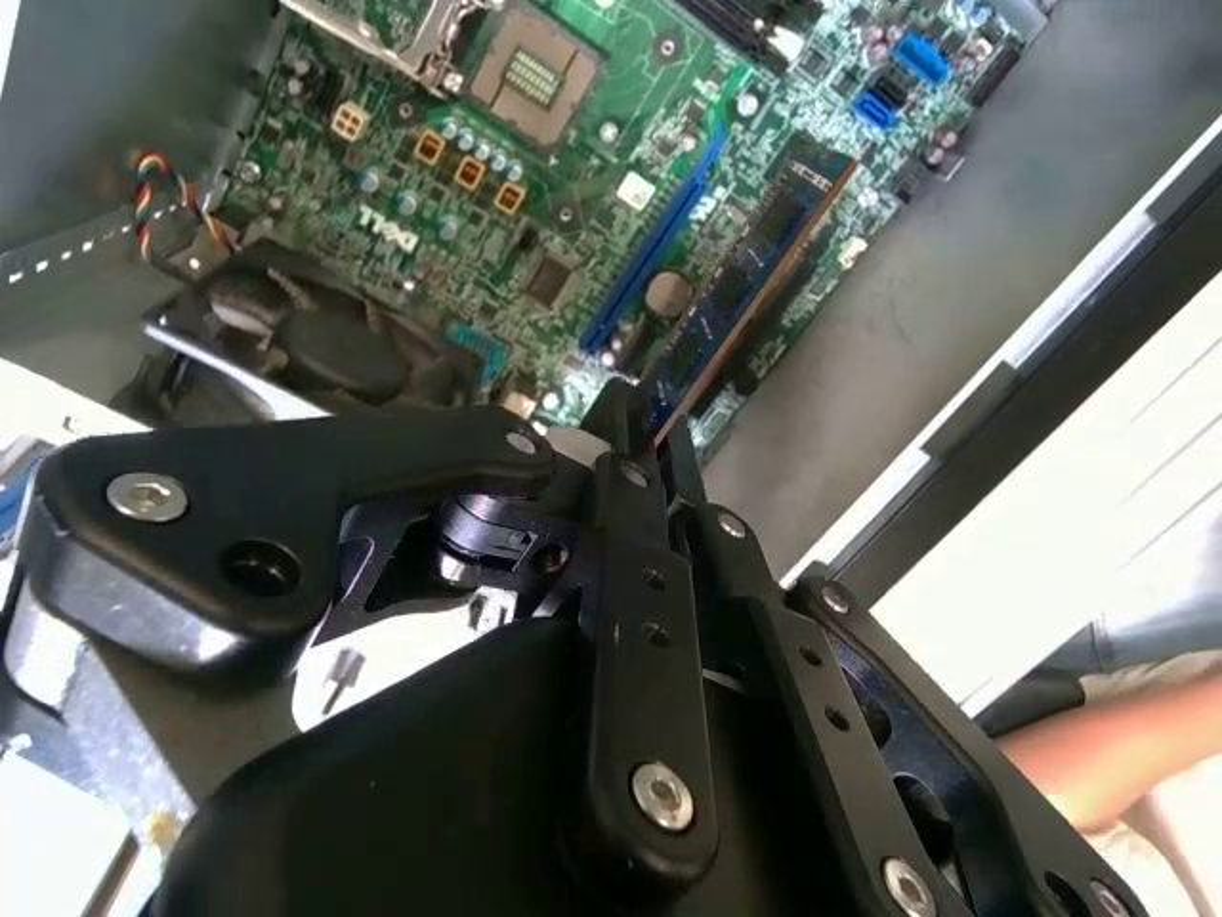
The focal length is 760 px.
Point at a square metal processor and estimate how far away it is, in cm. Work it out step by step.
Position in the image: (537, 71)
Edges: (488, 47), (580, 103)
Size in pixels = sqrt((580 - 488)**2 + (103 - 47)**2) = 108 px
Actual size ~ 4.0 cm
Depth = focal length * actual size / size in pixels = 760 * 4.0 / 108 = 28.1 cm
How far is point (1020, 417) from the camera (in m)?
0.202
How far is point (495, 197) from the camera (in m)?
0.318
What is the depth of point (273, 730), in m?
0.068
